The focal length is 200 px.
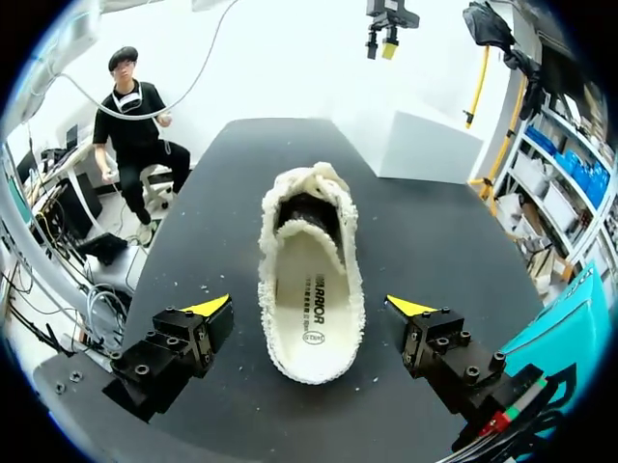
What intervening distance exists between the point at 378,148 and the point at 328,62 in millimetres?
1277

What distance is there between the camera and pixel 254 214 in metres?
0.278

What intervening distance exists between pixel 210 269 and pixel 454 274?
31.6 cm

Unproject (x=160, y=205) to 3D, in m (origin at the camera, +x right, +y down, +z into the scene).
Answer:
(-1.220, -0.188, 1.325)

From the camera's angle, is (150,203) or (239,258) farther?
(150,203)

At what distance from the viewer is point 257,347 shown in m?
0.157

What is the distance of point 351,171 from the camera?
15.24 inches

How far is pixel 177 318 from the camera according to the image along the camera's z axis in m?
0.068

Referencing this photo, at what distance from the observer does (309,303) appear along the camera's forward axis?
0.165 m

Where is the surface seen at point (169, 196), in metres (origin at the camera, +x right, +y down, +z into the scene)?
(-1.194, -0.277, 1.408)

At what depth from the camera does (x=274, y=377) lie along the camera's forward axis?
0.139m

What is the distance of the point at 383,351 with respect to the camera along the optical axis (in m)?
0.161

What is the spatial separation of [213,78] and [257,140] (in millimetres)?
1259

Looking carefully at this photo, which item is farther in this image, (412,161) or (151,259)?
(412,161)

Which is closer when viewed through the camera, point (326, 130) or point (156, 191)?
point (326, 130)

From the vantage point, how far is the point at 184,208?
277mm

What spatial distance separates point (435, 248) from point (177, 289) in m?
0.344
